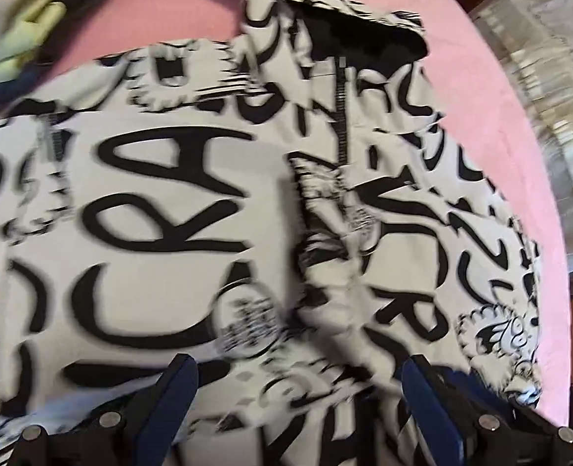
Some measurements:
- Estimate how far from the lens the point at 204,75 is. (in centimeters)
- 21.9 cm.
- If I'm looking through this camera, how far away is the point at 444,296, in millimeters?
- 230 mm.
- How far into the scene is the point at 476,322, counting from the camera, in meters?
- 0.240 m.
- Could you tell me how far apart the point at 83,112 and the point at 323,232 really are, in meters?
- 0.191 m.
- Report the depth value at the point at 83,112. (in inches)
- 6.8 in.
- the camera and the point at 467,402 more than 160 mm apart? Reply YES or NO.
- NO.
